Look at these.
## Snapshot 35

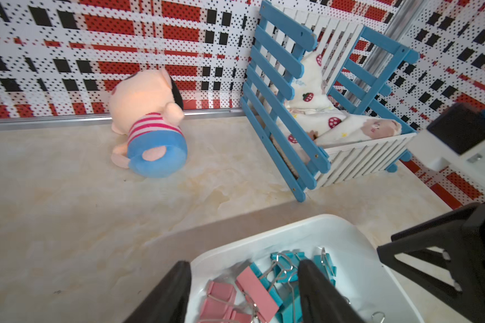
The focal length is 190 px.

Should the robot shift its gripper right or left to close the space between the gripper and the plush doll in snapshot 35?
Left

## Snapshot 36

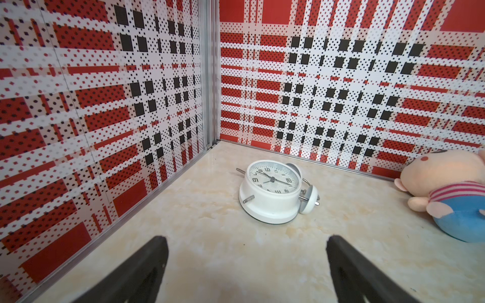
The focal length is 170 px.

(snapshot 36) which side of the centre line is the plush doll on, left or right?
Right

